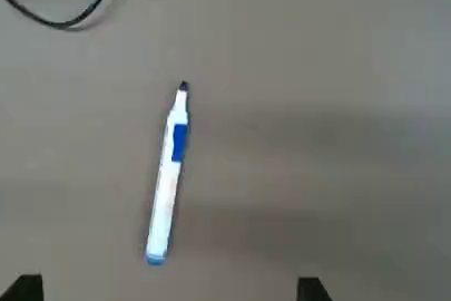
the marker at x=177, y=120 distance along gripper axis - 165 mm.
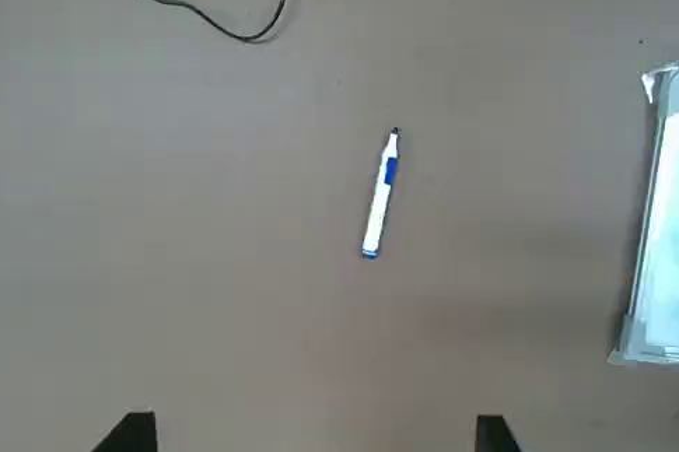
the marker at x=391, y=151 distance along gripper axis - 416 mm.
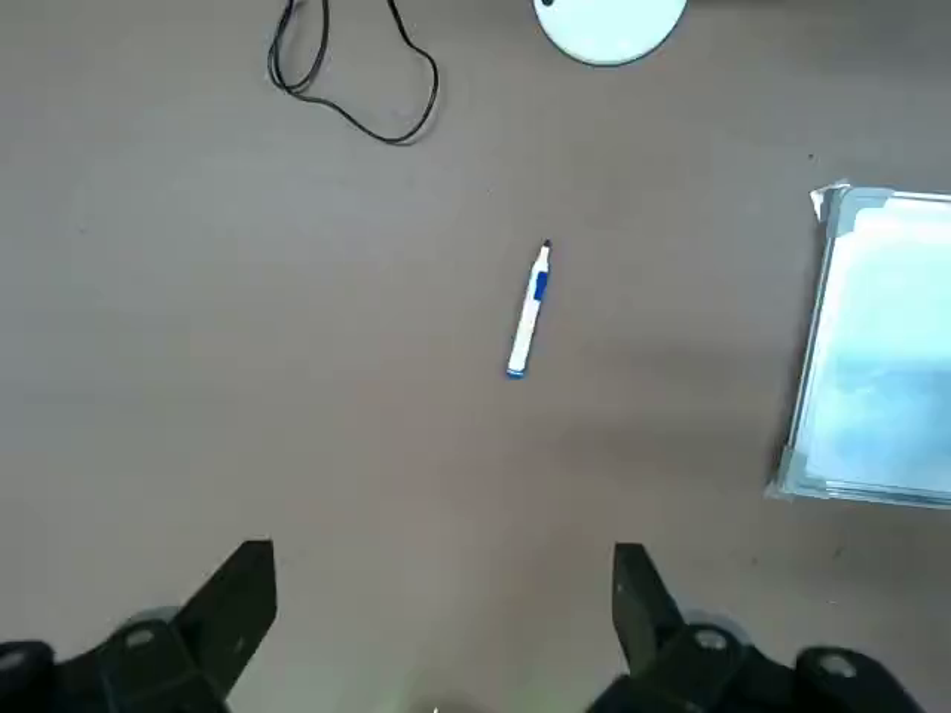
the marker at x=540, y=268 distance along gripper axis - 416 mm.
